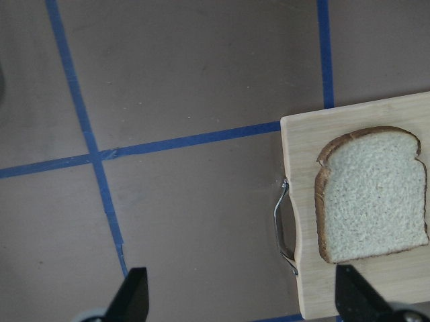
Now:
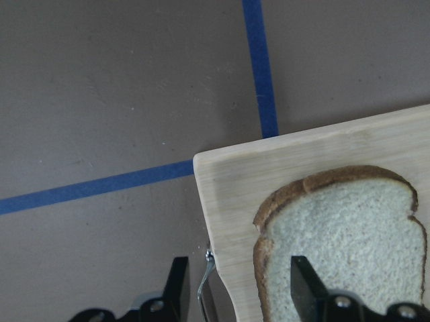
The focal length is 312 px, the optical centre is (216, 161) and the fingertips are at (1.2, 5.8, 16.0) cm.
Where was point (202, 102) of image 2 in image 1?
[289, 85]
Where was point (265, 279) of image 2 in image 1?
[323, 195]
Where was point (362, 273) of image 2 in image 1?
[385, 196]
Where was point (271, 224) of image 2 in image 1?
[330, 158]
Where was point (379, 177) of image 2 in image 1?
[397, 131]
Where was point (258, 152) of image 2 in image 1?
[323, 115]
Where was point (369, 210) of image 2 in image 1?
[390, 153]
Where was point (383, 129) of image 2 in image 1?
[400, 104]
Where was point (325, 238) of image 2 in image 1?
[362, 170]
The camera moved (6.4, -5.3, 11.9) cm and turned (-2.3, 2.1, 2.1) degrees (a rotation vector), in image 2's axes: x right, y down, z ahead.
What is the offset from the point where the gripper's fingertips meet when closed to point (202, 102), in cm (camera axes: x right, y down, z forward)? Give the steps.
Same point in image 1: (289, 85)
Lens distortion: small
With the camera's turn undone = (289, 85) rotated by (2.3, -2.1, -2.1) degrees = (275, 70)
Parallax in x = 275 - 202 = 73 px
Pixels from centre = 275 - 216 = 59 px
Depth = (focal length · move right - pixels from centre · move ahead) / parallax = (312 · 6.4 - 59 · 11.9) / 73 = (1996.8 - 702.1) / 73 = 1294.7 / 73 = 17.7 cm
Right of the camera = (x - centre x) · depth / focal length = (202 - 216) · 17.7 / 312 = -0.8 cm
Down from the camera = (y - centre y) · depth / focal length = (102 - 161) · 17.7 / 312 = -3.3 cm
Offset = (right, down, depth) - fingertips = (-0.8, -3.3, 17.7) - (1.2, 5.8, 16.0) = (-2.0, -9.1, 1.7) cm
Between the fingers? no
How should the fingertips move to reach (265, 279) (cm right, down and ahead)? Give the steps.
Same point in image 1: (323, 195)
Lens distortion: small
With the camera's turn undone = (323, 195) rotated by (2.3, -2.1, -2.1) degrees = (311, 178)
Parallax in y = 178 - 279 = -101 px
Pixels from centre = 178 - 161 = 17 px
Depth = (focal length · move down - pixels from centre · move ahead) / parallax = (312 · (-5.3) - 17 · 11.9) / (-101) = (-1653.6 - 202.3) / (-101) = -1855.9 / (-101) = 18.4 cm
Right of the camera = (x - centre x) · depth / focal length = (265 - 216) · 18.4 / 312 = 2.9 cm
Down from the camera = (y - centre y) · depth / focal length = (279 - 161) · 18.4 / 312 = 7.0 cm
Offset = (right, down, depth) - fingertips = (2.9, 7.0, 18.4) - (1.2, 5.8, 16.0) = (1.7, 1.2, 2.4) cm
Between the fingers? no
